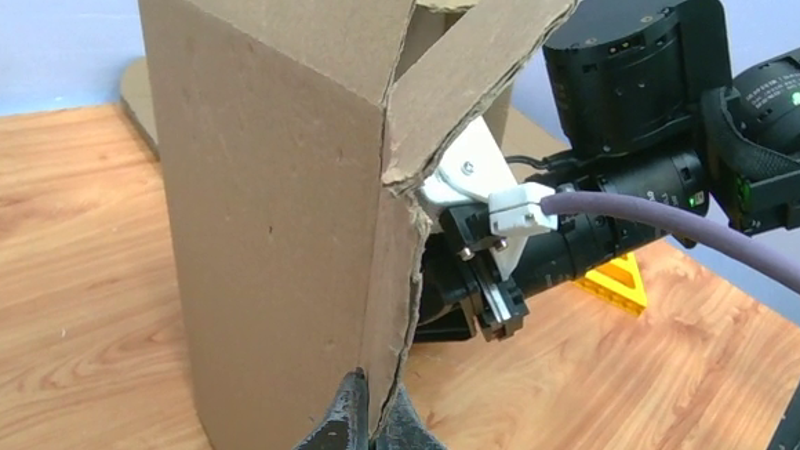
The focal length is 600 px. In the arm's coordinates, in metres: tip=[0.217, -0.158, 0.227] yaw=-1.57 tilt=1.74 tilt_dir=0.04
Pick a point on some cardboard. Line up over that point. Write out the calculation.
Cardboard: pixel (305, 140)
Spot straight below the gripper: (373, 385)
Offset right in the picture ≈ -0.028 m
Offset up in the picture ≈ 0.030 m
Picture right, in the arm's axes = (cos(yaw), sin(yaw)) = (cos(-1.57), sin(-1.57)) = (0.001, -1.000)
Picture up, in the arm's axes = (-sin(yaw), cos(yaw)) = (1.000, 0.001)
Move = offset right × picture right + offset up × picture up = -0.028 × (0.001, -1.000) + 0.030 × (1.000, 0.001) = (0.030, 0.028) m
New position = tip + move = (0.217, -0.158) + (0.030, 0.028) = (0.247, -0.130) m
Length of the move = √(0.030² + 0.028²) = 0.041 m
Lined up before moving (within 0.02 m)? 0.041 ≥ 0.02, so no
